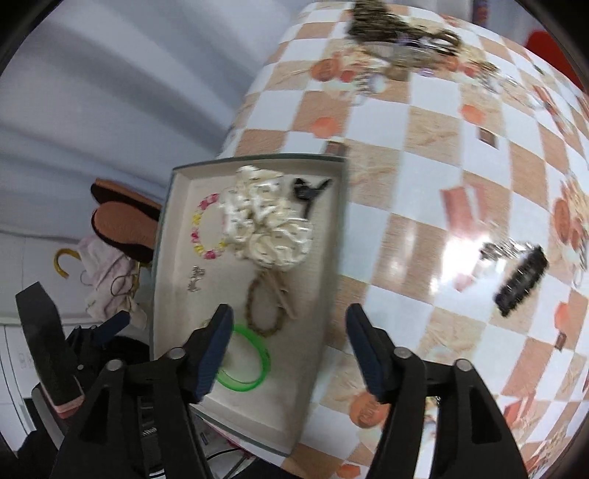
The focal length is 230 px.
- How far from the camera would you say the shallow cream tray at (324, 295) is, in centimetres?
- 19.4 cm
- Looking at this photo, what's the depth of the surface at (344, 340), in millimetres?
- 191 mm
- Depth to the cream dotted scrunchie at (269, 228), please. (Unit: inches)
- 7.8 in
